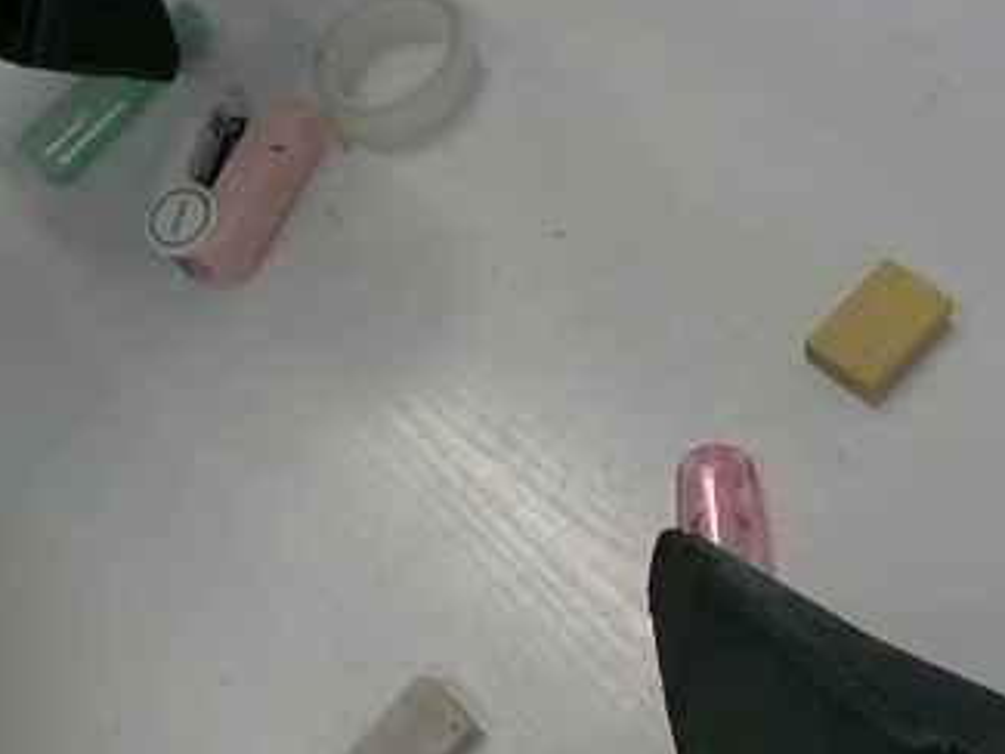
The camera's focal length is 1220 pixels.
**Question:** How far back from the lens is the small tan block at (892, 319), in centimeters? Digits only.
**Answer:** 32.3

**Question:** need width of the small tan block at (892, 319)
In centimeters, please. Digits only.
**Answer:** 2.4

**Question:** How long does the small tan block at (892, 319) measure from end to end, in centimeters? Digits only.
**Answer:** 3.6

